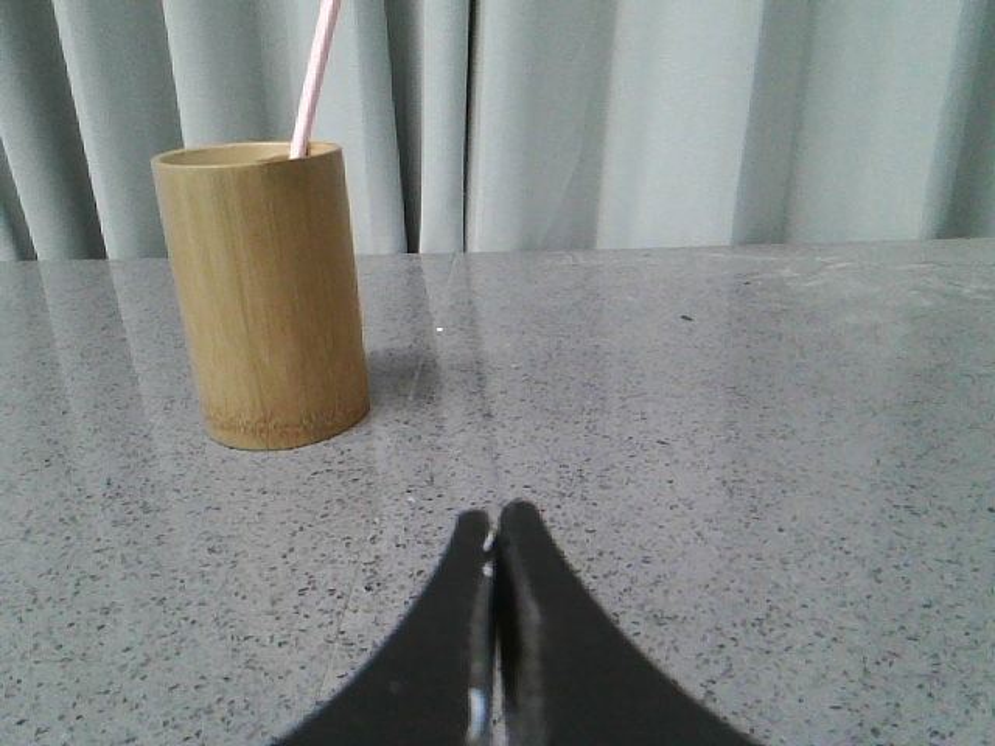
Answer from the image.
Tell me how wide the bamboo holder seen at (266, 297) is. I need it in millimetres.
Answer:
75 mm
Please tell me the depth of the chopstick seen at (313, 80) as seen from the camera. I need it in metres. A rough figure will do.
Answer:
0.37 m
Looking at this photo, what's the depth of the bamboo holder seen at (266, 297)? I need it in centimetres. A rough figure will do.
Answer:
32 cm
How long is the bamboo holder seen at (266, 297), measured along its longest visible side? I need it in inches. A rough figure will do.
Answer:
6 in
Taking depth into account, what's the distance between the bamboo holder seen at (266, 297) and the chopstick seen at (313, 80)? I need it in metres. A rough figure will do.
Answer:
0.12 m
